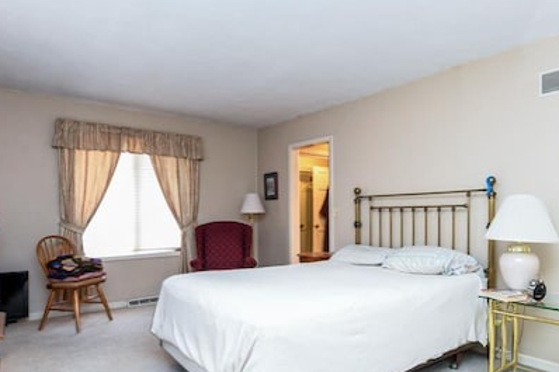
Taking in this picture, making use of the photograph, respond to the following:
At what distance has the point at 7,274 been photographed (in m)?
4.53

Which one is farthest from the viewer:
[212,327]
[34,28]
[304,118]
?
[304,118]

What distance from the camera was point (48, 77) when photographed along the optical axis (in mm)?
4343

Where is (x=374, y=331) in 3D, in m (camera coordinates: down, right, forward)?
(0.81, 0.53, 2.16)

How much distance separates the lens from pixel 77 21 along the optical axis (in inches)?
121

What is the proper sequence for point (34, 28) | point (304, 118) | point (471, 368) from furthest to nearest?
point (304, 118)
point (34, 28)
point (471, 368)

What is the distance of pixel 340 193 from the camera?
15.3 feet

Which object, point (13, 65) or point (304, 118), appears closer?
point (13, 65)

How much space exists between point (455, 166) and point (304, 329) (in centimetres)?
218

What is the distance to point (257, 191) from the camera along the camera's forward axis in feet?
20.6

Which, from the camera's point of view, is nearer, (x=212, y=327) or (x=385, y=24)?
(x=212, y=327)

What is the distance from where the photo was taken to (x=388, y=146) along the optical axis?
4.08 meters

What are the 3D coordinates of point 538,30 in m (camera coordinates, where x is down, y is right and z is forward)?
(-1.07, 1.77, 2.71)

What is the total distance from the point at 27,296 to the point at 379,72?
420cm

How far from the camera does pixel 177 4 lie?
109 inches

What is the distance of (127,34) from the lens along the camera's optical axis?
3229 millimetres

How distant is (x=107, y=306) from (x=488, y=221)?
154 inches

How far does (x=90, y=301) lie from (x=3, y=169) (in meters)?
1.60

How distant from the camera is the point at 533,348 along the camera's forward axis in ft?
8.82

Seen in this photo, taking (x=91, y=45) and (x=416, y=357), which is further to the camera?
(x=91, y=45)

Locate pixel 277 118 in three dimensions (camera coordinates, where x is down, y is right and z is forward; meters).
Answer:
(-0.86, 0.01, 5.59)

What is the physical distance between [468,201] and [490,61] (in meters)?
1.12

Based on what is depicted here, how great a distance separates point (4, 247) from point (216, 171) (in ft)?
8.12
